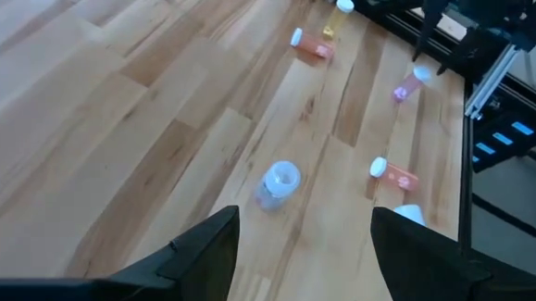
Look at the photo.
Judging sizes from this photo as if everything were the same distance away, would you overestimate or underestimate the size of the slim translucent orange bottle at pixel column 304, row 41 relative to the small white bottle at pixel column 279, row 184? underestimate
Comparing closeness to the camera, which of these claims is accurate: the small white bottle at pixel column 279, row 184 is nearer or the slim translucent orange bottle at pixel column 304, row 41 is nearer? the small white bottle is nearer
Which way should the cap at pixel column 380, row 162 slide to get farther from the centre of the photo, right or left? right
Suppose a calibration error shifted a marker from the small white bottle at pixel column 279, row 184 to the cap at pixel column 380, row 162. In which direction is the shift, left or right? right
